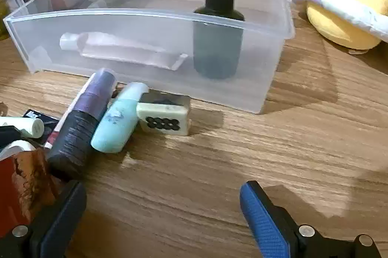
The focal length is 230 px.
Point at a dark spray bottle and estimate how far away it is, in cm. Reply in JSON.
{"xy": [218, 34], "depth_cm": 12.4}
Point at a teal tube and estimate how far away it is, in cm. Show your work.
Position in the image: (117, 120)
Edges: (107, 109), (136, 126)
Apparent span = sqrt((136 - 107)^2 + (126 - 109)^2) = 34 px
True span: about 2.3 cm
Distance from the camera = focal length * true span / apparent span = 230 * 2.3 / 34 = 15.6 cm
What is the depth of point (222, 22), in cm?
11.6
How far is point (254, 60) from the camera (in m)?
0.13
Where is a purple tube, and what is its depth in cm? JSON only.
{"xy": [84, 123], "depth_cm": 14.3}
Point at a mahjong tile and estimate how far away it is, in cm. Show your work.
Position in the image: (163, 118)
Edges: (137, 108), (188, 116)
Apparent span = sqrt((188 - 137)^2 + (116 - 108)^2) = 52 px
True span: about 3.4 cm
Distance from the camera = focal length * true span / apparent span = 230 * 3.4 / 52 = 15.0 cm
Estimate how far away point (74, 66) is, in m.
0.21
